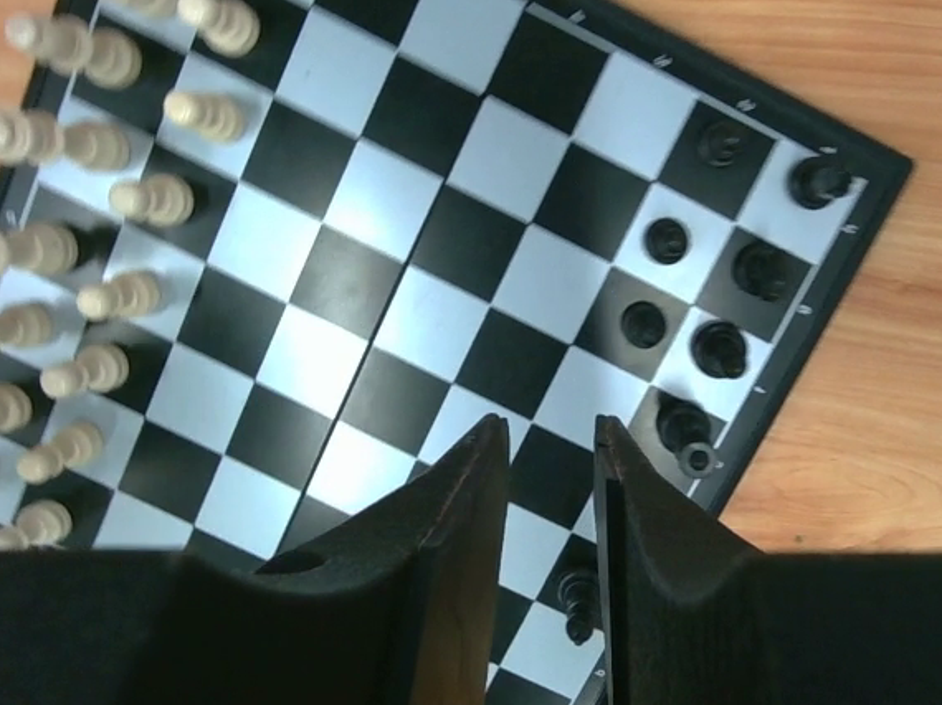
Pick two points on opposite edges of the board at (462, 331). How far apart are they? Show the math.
Real span ~ 27.0 cm
Opposite edges: (41, 168), (757, 445)
Span in the image = sqrt((757 - 41)**2 + (445 - 168)**2) = 768 px
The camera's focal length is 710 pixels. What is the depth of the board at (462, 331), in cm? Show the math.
Depth = focal length * real span / span in the image = 710 * 27.0 / 768 = 25.0 cm
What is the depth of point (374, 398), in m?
0.26
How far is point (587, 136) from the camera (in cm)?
24.0
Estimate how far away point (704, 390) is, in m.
0.26
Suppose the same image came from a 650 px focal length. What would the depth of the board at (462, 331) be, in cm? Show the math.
Depth = focal length * real span / span in the image = 650 * 27.0 / 768 = 22.9 cm
